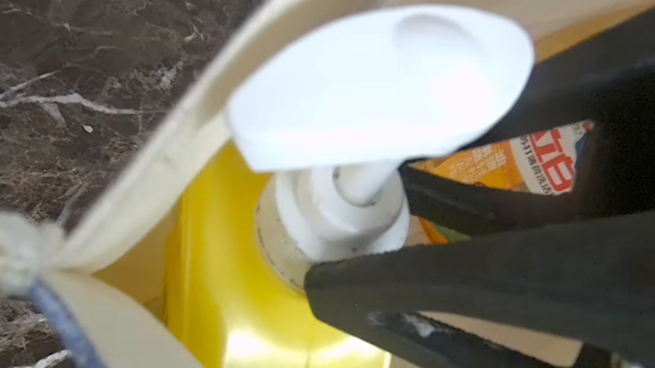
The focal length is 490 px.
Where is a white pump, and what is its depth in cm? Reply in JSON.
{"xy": [393, 85], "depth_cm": 8.0}
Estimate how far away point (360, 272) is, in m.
0.101
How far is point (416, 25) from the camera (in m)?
0.076
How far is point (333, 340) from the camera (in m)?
0.141
